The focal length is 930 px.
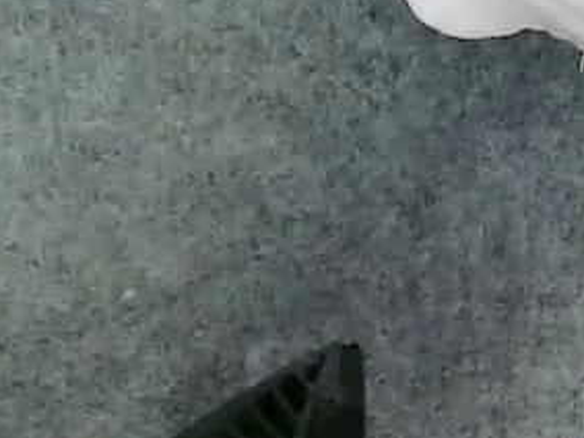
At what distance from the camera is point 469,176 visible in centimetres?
22.0

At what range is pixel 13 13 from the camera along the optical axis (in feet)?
0.708

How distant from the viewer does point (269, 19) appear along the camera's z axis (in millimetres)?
213

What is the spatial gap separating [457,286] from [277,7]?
0.259 feet

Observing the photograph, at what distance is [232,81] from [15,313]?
0.246 feet

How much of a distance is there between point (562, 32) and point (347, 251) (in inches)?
3.40

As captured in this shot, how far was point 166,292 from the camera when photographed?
0.229 m

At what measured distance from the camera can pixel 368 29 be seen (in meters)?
0.213

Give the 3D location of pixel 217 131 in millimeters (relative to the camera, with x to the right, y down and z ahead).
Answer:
(-17, -20, 220)

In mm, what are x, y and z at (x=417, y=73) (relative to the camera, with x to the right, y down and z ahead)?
(29, -34, 215)

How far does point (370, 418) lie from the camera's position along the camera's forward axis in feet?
0.770

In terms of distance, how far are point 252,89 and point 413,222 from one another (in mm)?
49

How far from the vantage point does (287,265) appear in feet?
0.742

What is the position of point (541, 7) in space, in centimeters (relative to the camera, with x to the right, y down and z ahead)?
(4.1, -3.5, 14.9)

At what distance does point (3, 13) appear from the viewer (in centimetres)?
21.6

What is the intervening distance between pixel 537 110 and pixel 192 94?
0.264ft

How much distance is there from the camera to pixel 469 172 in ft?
0.721

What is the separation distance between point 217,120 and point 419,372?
79mm
